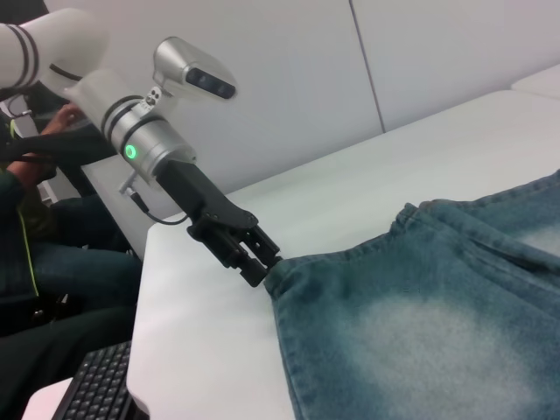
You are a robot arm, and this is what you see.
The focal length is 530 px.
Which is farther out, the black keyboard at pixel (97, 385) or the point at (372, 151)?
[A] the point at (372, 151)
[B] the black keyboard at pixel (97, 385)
A
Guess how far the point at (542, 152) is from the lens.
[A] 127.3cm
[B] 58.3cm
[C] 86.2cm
B
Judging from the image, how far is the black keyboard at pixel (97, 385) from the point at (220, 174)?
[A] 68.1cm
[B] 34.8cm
B
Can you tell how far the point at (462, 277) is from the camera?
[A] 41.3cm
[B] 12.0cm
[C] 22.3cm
A
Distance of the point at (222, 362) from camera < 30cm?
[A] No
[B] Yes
A
